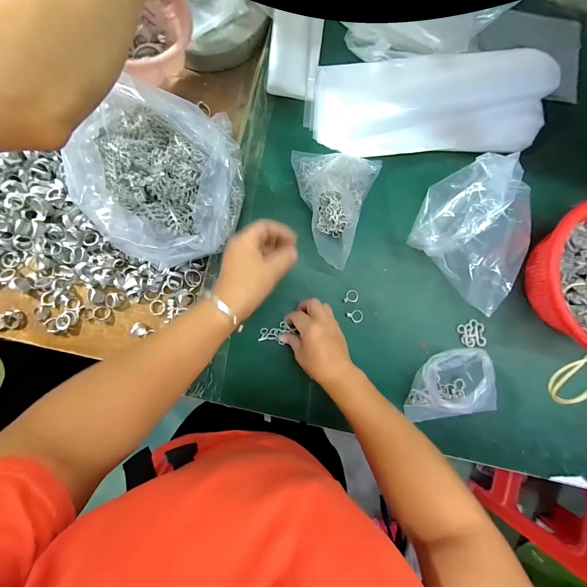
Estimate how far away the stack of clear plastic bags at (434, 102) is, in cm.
44.9
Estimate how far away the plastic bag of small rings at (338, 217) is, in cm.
43.1
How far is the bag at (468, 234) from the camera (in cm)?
40.3
